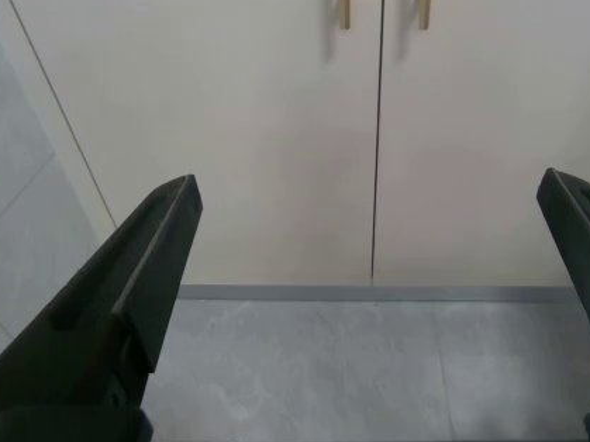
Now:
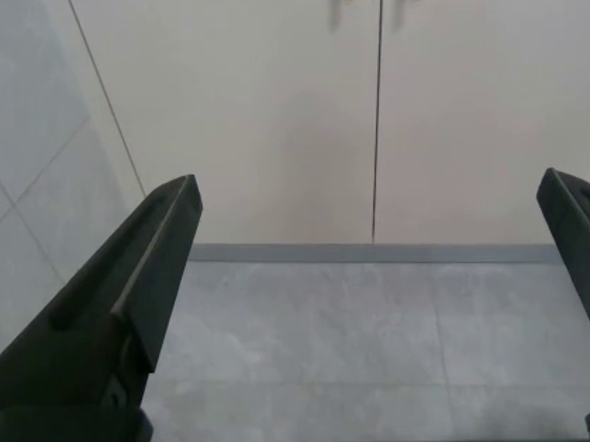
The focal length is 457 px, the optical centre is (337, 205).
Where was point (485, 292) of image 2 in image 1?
[494, 335]
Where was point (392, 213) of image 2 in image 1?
[393, 254]
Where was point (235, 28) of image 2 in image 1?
[215, 60]
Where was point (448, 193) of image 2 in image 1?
[456, 234]
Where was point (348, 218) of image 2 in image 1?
[345, 260]
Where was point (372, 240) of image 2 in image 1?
[370, 279]
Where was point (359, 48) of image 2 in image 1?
[357, 81]
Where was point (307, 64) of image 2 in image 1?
[298, 98]
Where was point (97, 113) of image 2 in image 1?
[62, 151]
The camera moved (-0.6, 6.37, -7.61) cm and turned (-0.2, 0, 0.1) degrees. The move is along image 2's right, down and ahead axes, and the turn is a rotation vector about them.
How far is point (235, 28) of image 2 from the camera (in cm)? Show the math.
Same point in image 1: (215, 60)
Lens distortion: small
With the camera's turn undone = (215, 60) rotated by (0.2, 0, -0.1) degrees = (215, 58)
Disparity in y = 58 - 28 = 30 px
Pixels from centre = 58 - 205 = -147 px
Depth = (focal length * move down - pixels from centre * move ahead) / disparity = (457 * 6.37 - (-147) * (-7.61)) / 30 = (2911.09 - 1118.67) / 30 = 1792.42 / 30 = 59.7 cm
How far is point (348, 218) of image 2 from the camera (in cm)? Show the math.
Same point in image 1: (345, 260)
Lens distortion: small
With the camera's turn undone = (345, 260) rotated by (0.2, 0, -0.1) degrees = (345, 258)
Disparity in y = 258 - 218 = 40 px
Pixels from centre = 258 - 205 = 53 px
Depth = (focal length * move down - pixels from centre * move ahead) / disparity = (457 * 6.37 - 53 * (-7.61)) / 40 = (2911.09 - (-403.33)) / 40 = 3314.42 / 40 = 82.9 cm
